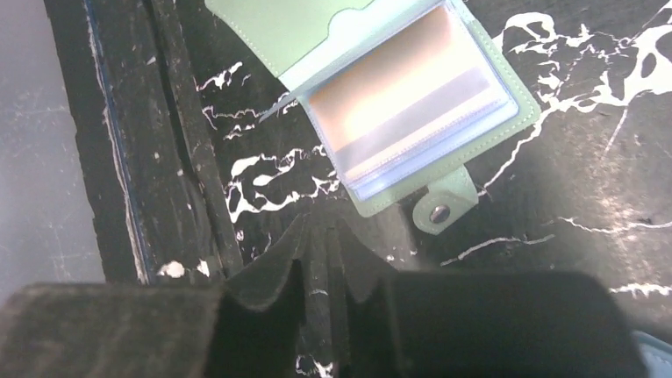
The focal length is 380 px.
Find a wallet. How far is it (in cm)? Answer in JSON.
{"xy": [357, 26], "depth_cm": 21.6}
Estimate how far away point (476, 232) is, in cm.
18.9
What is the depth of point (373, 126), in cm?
21.3
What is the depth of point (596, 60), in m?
0.165
